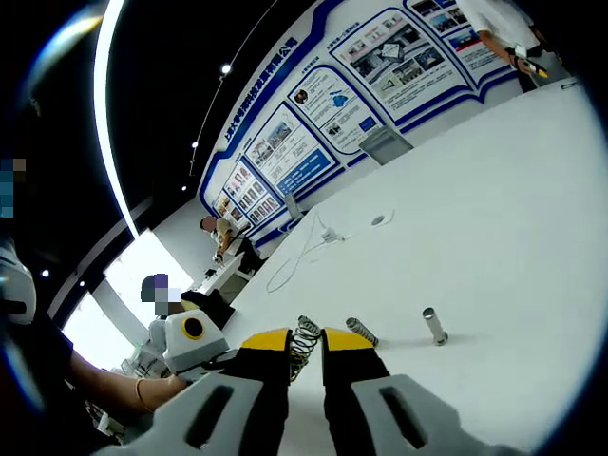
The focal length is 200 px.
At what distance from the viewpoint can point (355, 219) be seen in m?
0.634

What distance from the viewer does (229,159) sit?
3171 mm

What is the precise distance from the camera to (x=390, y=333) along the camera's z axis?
0.216m

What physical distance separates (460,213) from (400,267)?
0.154m

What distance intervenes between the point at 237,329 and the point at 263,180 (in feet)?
9.442

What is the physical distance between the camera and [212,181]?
3.854 metres

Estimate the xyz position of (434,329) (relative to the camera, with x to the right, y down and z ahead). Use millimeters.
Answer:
(120, 89, 145)

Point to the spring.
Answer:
(302,340)

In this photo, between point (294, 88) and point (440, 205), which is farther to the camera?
point (294, 88)

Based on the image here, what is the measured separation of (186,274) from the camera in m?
3.949

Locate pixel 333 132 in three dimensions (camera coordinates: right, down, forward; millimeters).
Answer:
(306, -1189, 2094)

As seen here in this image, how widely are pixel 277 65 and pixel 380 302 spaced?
2.633 m

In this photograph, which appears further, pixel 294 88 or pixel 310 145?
pixel 310 145

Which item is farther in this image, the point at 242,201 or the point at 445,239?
the point at 242,201

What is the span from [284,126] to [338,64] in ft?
3.607

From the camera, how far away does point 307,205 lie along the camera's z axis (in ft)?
10.090

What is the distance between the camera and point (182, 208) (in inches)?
170.17

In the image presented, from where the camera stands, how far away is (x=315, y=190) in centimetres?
279.9

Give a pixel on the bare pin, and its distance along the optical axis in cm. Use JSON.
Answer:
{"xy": [435, 326], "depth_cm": 14.3}
